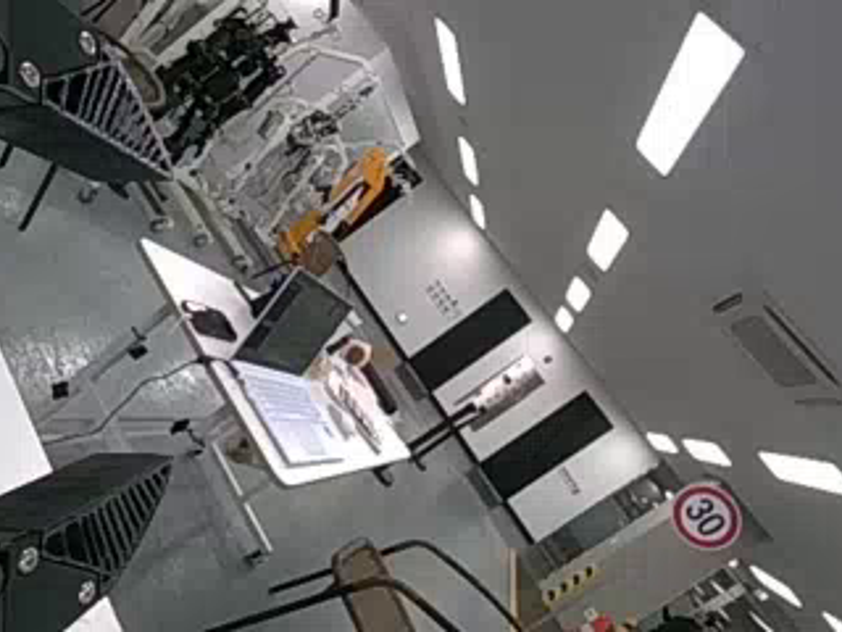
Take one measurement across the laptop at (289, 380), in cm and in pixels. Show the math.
True span ≈ 37.1 cm
Edge pixels: (284, 459), (297, 269)
Apparent span = √((297 − 284)² + (459 − 269)²) = 190 px
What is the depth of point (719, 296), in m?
3.956
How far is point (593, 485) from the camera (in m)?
8.846
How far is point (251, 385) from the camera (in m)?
1.131
